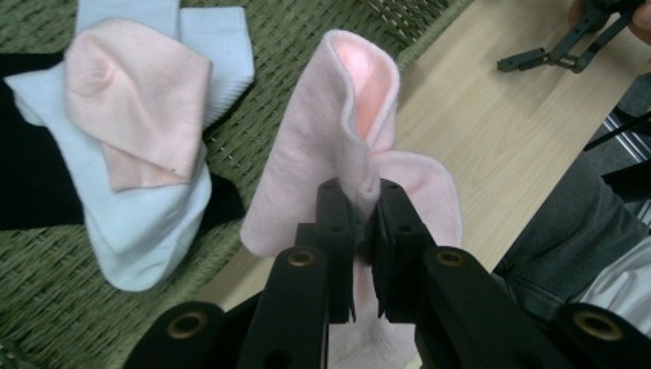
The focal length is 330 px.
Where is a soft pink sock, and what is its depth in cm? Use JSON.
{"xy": [137, 96], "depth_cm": 20.9}
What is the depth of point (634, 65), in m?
0.382
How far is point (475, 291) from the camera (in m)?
0.060
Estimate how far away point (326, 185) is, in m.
0.107
